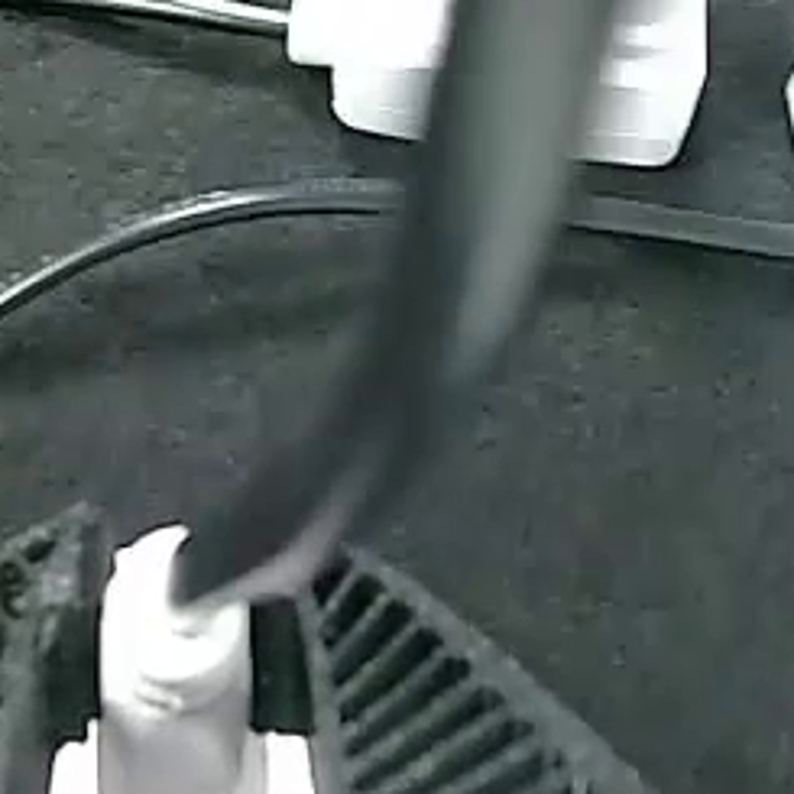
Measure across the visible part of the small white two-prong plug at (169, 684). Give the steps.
Real span ≈ 1.2 cm
Endpoints: (97, 692), (252, 676)
Apparent span = √((252 - 97)² + (692 - 676)²) = 156 px
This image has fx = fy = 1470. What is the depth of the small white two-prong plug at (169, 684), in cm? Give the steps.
Distance = focal length × real span / apparent span = 1470 × 1.2 / 156 = 11.3 cm
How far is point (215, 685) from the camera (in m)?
0.117
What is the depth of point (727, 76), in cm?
21.1
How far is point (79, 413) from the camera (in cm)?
18.8
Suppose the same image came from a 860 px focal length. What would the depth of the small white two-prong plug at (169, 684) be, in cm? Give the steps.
Distance = focal length × real span / apparent span = 860 × 1.2 / 156 = 6.6 cm
